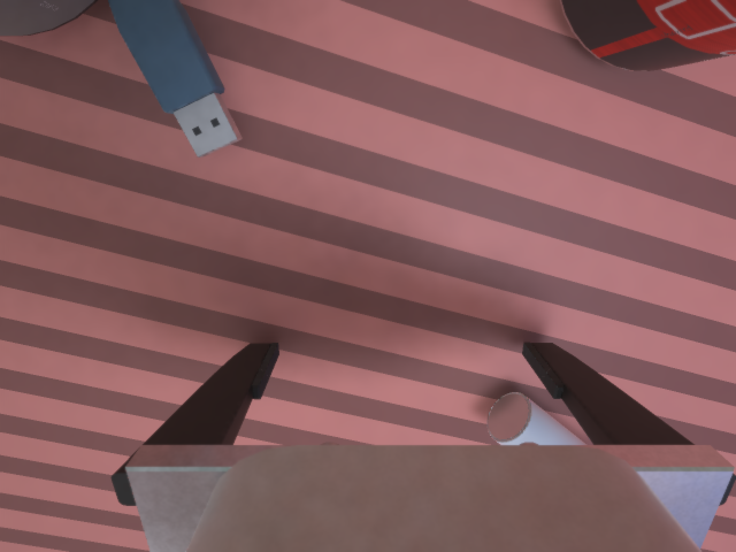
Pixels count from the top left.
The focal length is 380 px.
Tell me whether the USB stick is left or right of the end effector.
Left, no doubt.
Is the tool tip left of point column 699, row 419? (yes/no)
Yes
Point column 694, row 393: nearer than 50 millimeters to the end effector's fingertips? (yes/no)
No
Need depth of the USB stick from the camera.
90 millimeters.
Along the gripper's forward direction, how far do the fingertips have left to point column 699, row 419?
Close to 6 millimeters.
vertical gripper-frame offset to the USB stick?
81 millimeters up relative to the gripper axis.
